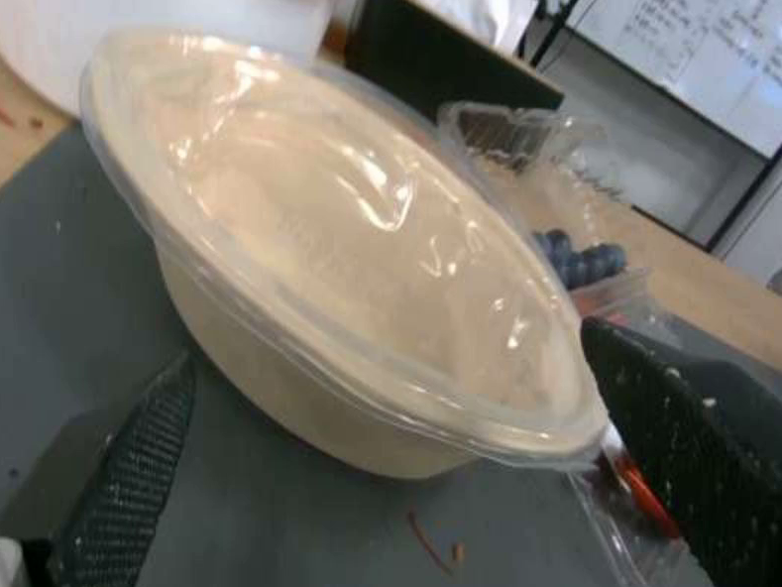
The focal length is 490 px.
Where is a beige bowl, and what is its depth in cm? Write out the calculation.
Position in the image: (336, 286)
Endpoints: (221, 372), (443, 159)
Size in pixels = √((443 − 221)² + (372 − 159)²) = 308 px
Physical size ≈ 13.3 cm
Distance from the camera = focal length × physical size ÷ size in pixels = 490 × 13.3 ÷ 308 = 21.2 cm
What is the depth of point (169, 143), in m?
0.182
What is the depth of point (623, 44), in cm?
223.1
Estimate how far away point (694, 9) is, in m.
2.154
